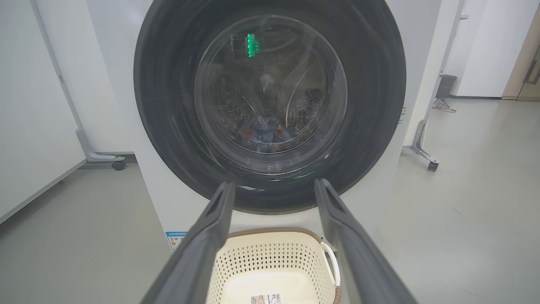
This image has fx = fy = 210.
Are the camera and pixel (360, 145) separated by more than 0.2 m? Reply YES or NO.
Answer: YES
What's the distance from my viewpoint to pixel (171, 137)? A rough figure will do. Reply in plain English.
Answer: Roughly 0.41 m from the viewpoint.
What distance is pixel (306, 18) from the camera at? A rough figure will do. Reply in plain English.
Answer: Approximately 0.35 m.
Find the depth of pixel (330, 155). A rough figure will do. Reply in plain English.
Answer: Roughly 0.45 m from the viewpoint.
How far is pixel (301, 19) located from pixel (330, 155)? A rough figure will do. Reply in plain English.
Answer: Approximately 0.26 m.
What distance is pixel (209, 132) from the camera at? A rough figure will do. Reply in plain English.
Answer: 0.44 m.
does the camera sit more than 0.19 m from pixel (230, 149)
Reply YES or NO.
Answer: YES
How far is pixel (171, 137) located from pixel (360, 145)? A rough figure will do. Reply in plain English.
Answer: Around 0.38 m, point to point.
